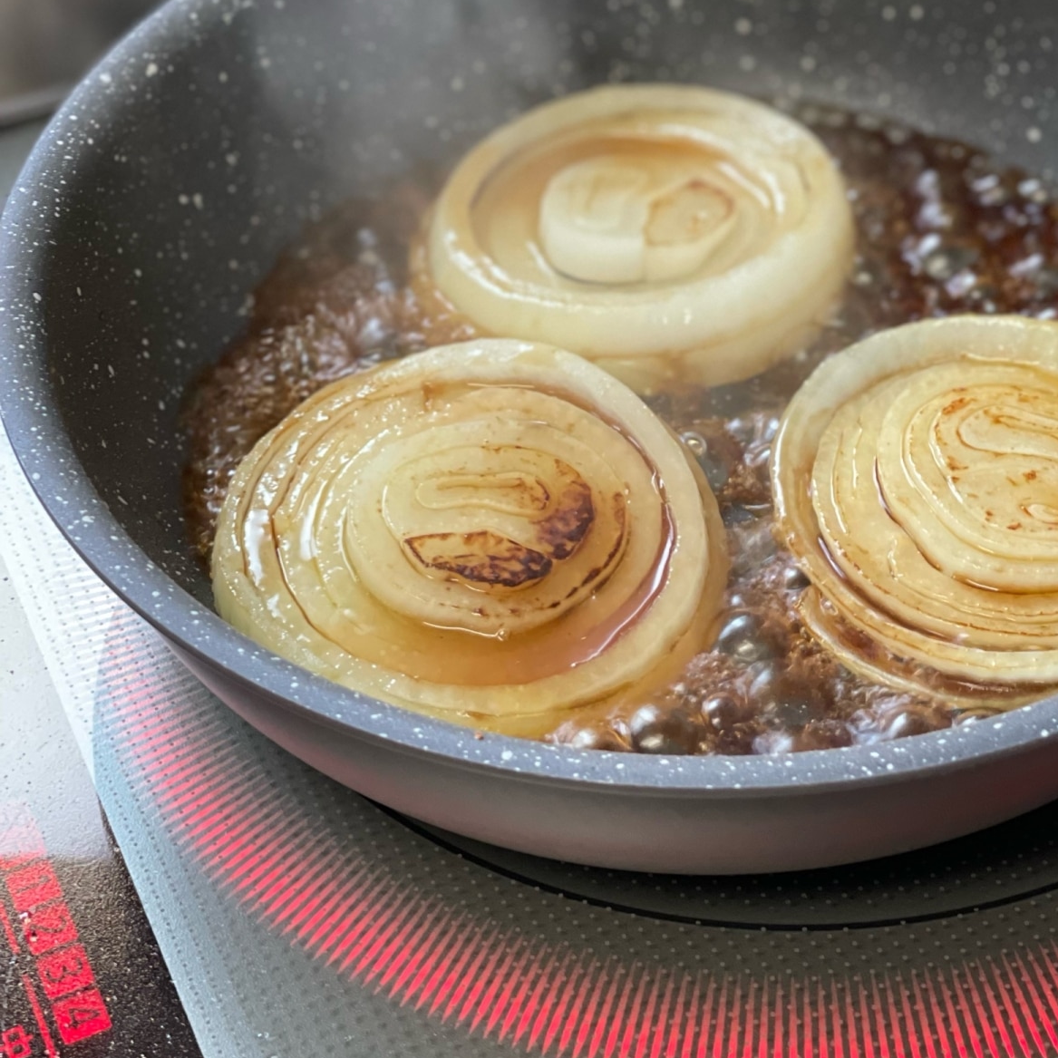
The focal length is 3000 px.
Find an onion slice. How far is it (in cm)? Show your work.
Position in the image: (473, 536)
Edges: (219, 521), (723, 554)
Apparent span = sqrt((723 - 219)**2 + (554 - 521)**2) = 505 px
Actual span ~ 9.7 cm
Distance from the camera = focal length * actual span / apparent span = 3000 * 9.7 / 505 = 57.6 cm
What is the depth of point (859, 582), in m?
0.579
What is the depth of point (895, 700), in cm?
56.9
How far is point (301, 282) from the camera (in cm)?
65.2
